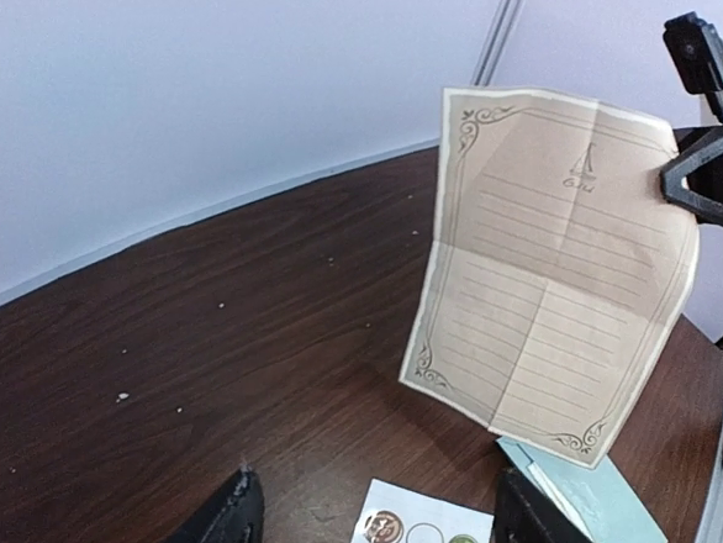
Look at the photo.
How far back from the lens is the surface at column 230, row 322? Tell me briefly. Around 40.2 cm.
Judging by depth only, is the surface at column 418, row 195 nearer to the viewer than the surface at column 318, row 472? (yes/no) No.
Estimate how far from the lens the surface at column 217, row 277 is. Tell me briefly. Approximately 44.0 cm.
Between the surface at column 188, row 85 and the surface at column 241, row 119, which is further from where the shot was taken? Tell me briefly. the surface at column 241, row 119
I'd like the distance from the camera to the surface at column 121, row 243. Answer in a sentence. I'd estimate 44.3 cm.
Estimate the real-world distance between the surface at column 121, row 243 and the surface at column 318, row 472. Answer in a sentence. That's roughly 34.5 cm.
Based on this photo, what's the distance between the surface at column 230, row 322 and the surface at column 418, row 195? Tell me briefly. approx 36.4 cm
